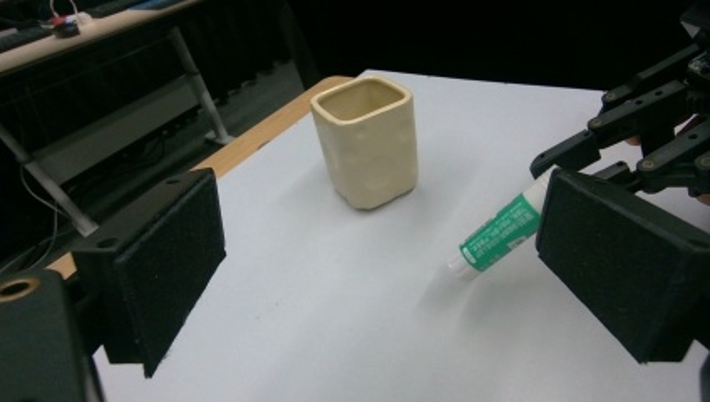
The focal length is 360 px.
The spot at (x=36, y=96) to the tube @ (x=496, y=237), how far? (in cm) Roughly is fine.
209 cm
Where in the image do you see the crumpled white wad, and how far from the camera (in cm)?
not in the image
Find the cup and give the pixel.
(x=365, y=143)
